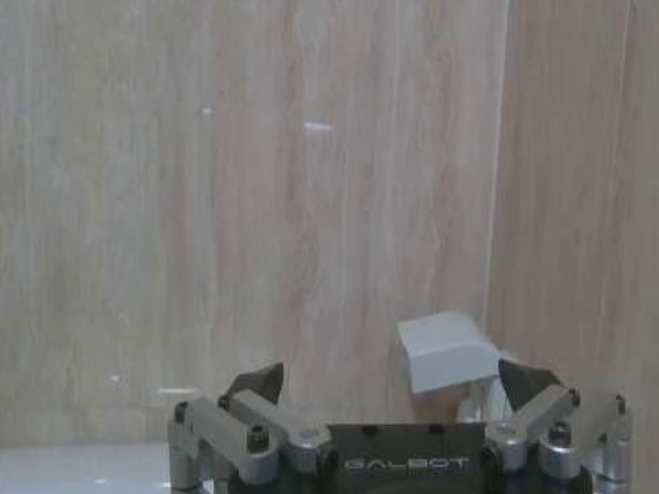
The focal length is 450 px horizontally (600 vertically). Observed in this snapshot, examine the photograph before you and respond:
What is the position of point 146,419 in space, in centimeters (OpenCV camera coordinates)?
(-21.6, 15.5, 56.1)

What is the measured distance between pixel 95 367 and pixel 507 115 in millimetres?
533

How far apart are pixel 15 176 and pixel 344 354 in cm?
39.8

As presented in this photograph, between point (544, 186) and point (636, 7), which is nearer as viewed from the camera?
point (636, 7)

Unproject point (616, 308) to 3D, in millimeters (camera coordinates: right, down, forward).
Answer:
(220, 36, 323)

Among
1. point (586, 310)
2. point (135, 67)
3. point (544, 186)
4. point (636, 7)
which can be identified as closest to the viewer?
point (636, 7)

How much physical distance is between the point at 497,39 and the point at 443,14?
7.1 cm

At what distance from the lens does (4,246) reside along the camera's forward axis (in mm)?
537

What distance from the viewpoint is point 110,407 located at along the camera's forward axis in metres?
0.557

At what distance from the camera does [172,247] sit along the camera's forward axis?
54.6 cm

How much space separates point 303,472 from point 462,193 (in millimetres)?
467

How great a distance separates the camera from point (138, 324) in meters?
0.552

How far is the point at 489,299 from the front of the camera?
54.5 centimetres

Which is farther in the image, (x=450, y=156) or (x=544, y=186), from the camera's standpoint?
(x=450, y=156)

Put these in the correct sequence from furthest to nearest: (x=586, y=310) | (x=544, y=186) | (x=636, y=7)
(x=544, y=186) → (x=586, y=310) → (x=636, y=7)

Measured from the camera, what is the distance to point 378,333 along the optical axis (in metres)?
0.558

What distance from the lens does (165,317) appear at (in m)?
0.553

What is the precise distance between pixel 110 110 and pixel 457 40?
0.402 meters

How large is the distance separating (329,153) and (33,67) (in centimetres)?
32.4

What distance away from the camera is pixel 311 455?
0.391ft

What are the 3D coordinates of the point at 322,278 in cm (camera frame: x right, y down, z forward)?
(-0.7, 2.9, 55.3)

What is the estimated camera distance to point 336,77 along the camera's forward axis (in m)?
0.529

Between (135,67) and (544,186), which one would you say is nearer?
(544,186)
